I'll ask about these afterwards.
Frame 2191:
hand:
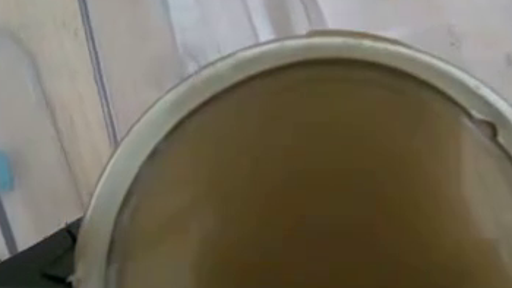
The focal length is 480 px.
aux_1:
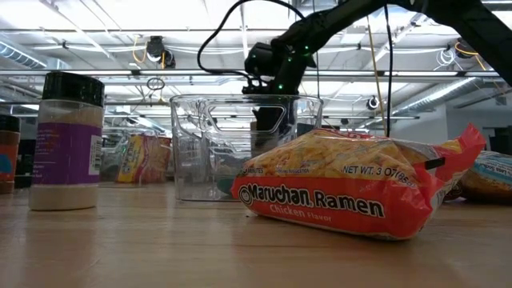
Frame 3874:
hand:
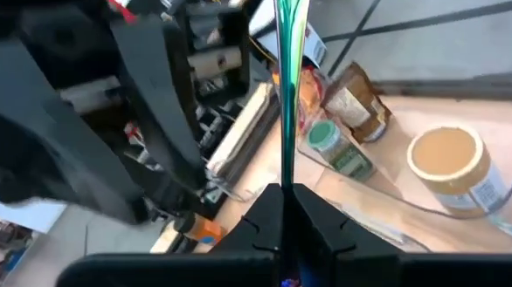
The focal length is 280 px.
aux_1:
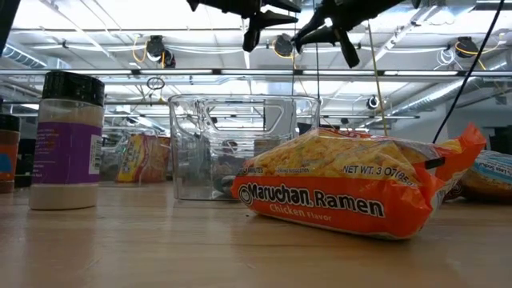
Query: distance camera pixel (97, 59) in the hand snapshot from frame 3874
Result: approximately 12.4 centimetres
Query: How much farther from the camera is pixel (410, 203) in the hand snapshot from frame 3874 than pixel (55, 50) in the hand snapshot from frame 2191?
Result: 16.6 centimetres
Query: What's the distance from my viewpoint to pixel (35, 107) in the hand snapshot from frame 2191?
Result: approximately 19.3 centimetres
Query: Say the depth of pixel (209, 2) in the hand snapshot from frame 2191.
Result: approximately 19.2 centimetres
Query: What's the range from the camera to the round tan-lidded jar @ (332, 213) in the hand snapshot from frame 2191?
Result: approximately 5.5 centimetres
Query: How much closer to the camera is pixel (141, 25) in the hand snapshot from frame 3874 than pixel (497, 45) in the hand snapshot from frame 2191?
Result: 6.6 centimetres
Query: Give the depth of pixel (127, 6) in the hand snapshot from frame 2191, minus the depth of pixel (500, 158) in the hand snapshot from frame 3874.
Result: -12.1 centimetres
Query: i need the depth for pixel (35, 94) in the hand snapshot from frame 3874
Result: approximately 10.2 centimetres
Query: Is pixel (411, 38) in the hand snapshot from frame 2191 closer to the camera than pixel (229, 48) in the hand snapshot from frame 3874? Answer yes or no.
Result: no
